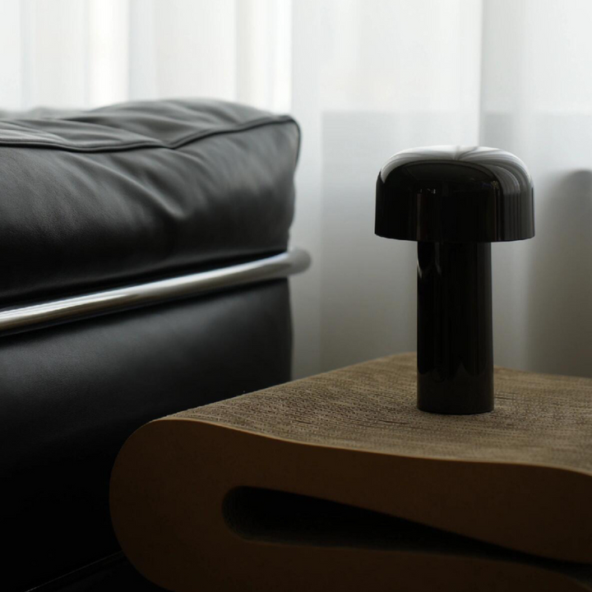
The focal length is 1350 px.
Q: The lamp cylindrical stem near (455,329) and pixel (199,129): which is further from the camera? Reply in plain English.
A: The more distant is pixel (199,129).
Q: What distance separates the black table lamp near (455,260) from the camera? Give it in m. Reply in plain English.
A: That's 1.062 meters.
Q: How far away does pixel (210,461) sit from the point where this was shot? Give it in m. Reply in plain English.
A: 1.015 meters.
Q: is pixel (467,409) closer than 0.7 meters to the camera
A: No
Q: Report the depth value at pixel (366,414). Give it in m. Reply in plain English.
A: Maybe 1.066 meters.
